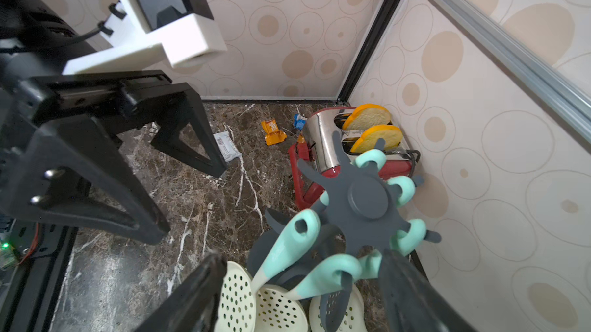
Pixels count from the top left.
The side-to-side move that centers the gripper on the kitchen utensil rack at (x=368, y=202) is 4.2 centimeters to the right.
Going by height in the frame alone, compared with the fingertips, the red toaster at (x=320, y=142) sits higher.
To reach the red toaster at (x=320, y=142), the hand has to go right.
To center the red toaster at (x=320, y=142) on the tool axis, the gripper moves 3.3 centimeters to the right and 13.2 centimeters down.
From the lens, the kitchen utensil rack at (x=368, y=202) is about 14.7 centimeters away.
